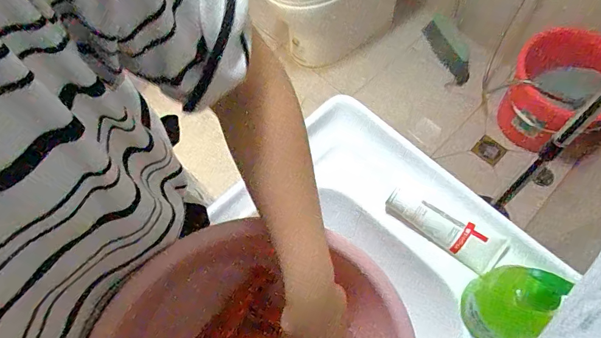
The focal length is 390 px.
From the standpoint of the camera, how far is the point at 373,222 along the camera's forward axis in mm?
581

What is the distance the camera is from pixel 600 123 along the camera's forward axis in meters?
1.34

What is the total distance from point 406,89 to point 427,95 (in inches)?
4.60

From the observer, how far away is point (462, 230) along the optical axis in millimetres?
541

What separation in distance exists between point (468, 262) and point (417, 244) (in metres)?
0.07

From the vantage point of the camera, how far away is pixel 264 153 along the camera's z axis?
0.34m

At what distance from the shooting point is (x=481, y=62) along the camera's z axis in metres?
1.80

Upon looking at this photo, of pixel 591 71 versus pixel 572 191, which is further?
pixel 572 191

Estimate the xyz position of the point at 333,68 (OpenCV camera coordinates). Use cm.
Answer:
(15.4, -47.4, 185.4)

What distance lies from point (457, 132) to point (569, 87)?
0.58 m

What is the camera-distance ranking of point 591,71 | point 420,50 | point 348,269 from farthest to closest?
point 420,50 → point 591,71 → point 348,269

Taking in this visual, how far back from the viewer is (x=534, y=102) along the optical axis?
5.181ft

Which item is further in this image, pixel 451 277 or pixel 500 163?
pixel 500 163

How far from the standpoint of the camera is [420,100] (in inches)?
77.66

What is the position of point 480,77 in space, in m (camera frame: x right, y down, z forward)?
(0.826, -0.420, 1.806)

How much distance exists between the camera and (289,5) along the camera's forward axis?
1354 mm

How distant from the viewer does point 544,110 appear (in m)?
1.56

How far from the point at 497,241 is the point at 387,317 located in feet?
0.65

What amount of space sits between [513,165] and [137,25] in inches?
76.01

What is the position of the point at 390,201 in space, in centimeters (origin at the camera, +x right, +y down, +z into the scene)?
(13.1, 4.7, 57.4)

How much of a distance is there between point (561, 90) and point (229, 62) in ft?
5.15

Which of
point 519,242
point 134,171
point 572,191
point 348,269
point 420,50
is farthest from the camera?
point 420,50
